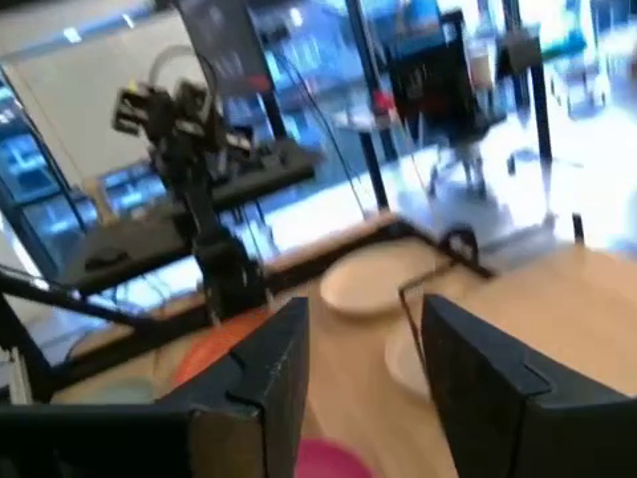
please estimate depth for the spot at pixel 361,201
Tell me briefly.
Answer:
The camera depth at the spot at pixel 361,201 is 3.71m.
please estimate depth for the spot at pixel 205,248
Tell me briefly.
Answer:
The camera depth at the spot at pixel 205,248 is 0.75m.
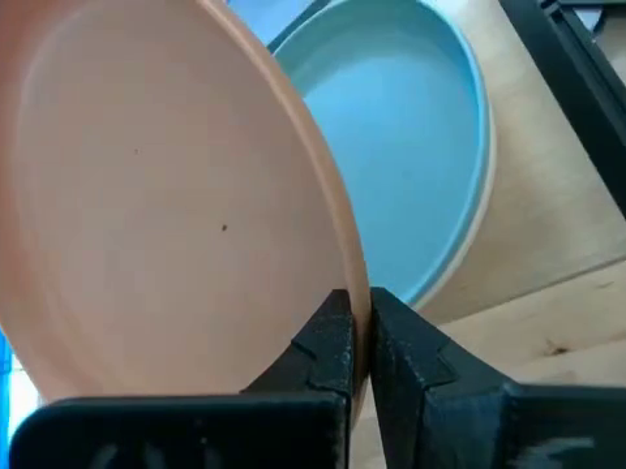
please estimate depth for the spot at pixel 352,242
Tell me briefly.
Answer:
The camera depth at the spot at pixel 352,242 is 0.09m.
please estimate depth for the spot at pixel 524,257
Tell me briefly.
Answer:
The camera depth at the spot at pixel 524,257 is 0.18m.
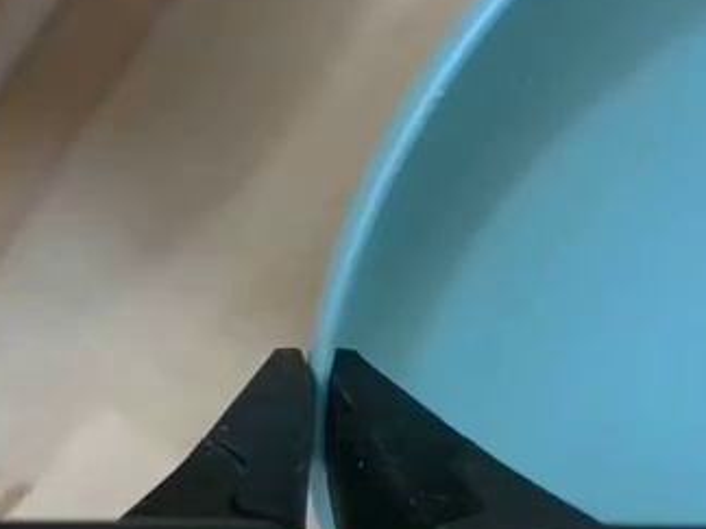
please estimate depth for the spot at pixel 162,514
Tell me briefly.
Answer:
The camera depth at the spot at pixel 162,514 is 0.06m.
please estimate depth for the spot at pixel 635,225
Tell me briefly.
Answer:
The camera depth at the spot at pixel 635,225 is 0.13m.
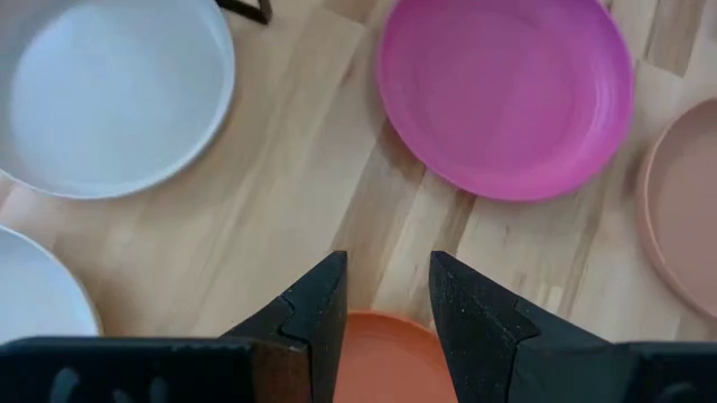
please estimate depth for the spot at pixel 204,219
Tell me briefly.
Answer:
The camera depth at the spot at pixel 204,219 is 0.26m.
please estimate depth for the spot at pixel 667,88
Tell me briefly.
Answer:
The camera depth at the spot at pixel 667,88 is 0.31m.
